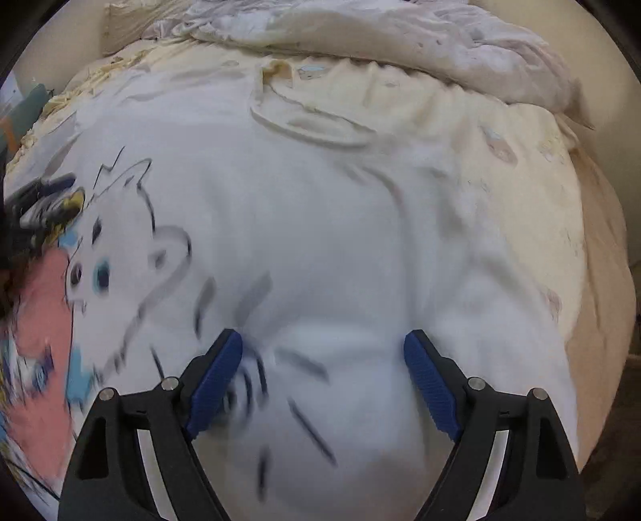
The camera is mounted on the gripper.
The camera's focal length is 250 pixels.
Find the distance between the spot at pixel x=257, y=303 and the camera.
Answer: 9.8 centimetres.
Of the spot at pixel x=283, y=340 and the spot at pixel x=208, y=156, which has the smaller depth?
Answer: The spot at pixel x=283, y=340.
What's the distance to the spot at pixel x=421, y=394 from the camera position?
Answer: 8.4 centimetres.
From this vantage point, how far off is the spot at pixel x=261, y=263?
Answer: 10.5 centimetres.
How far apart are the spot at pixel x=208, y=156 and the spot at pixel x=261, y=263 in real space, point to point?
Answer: 8.9 centimetres.
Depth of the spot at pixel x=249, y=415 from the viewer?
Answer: 7.9 centimetres.
